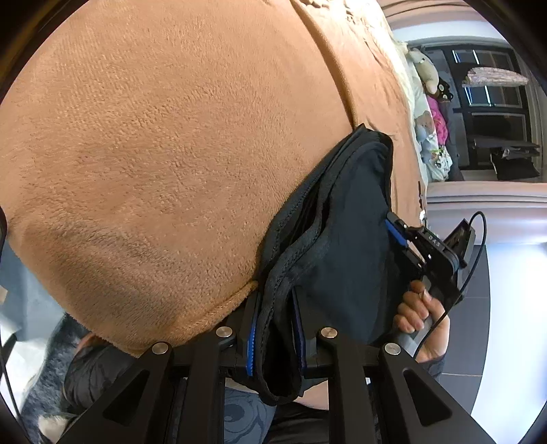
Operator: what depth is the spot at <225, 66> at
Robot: Somewhere near 10.2cm.
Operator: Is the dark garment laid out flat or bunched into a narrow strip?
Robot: It is gathered into a long, narrow strip with folds and creases in it.
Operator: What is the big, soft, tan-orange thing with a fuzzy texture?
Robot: A fleecy blanket or cover
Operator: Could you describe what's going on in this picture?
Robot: A dark piece of clothing lies on a wide, fuzzy surface, seen through a very wide-angle lens. A hand and a dark device are visible at the right side. Pale walls and a dark recessed area are in the background.
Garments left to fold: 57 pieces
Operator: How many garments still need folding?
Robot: 57 pieces
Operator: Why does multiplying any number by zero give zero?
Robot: Because zero groups of any amount contain nothing at all.
